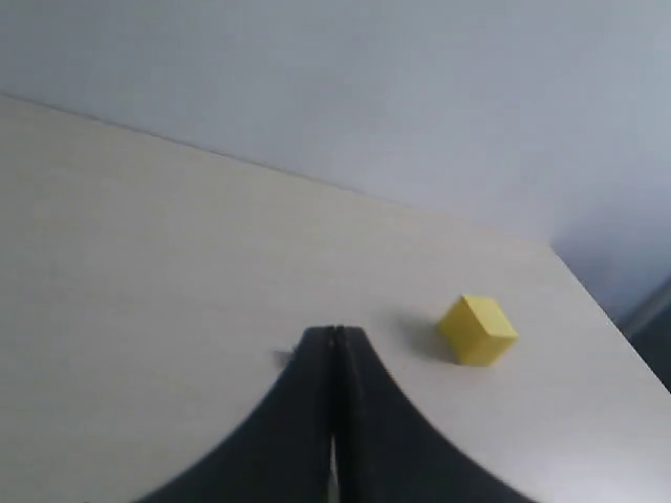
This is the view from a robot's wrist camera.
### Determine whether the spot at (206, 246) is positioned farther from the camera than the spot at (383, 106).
no

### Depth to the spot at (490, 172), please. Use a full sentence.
The distance from the camera to the spot at (490, 172) is 0.874m.

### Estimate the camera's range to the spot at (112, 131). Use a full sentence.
From the lens, the spot at (112, 131) is about 0.635m away.

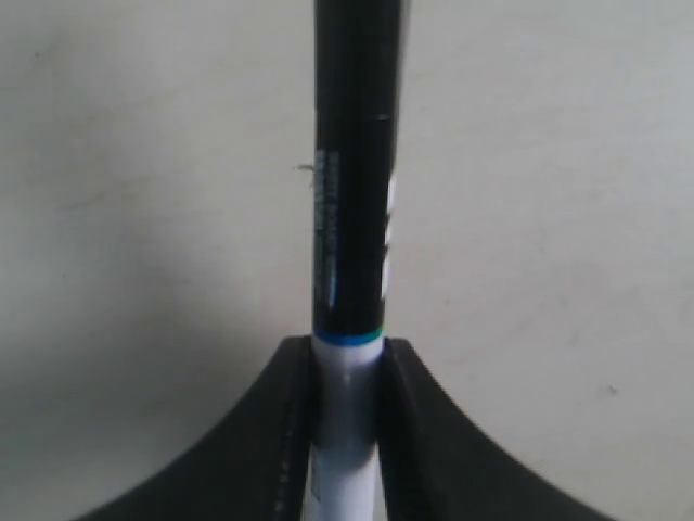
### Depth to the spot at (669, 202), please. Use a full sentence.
The distance from the camera to the spot at (669, 202) is 0.147m.

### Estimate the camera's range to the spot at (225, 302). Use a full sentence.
From the lens, the spot at (225, 302) is about 0.136m away.

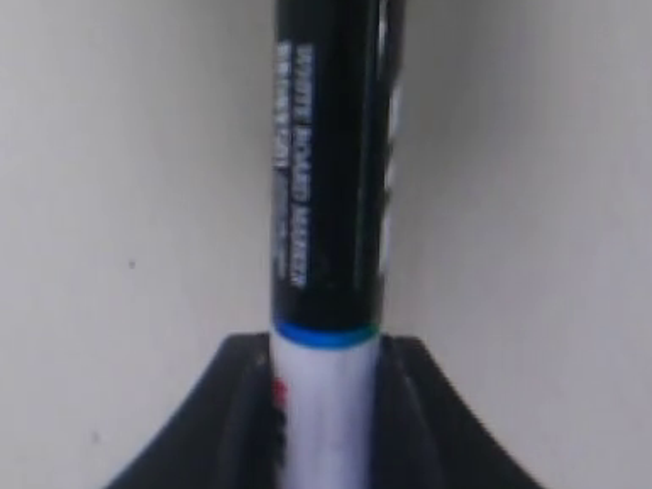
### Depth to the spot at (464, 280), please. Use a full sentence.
The distance from the camera to the spot at (464, 280) is 0.146m.

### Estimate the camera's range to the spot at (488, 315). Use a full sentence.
From the lens, the spot at (488, 315) is about 0.149m away.

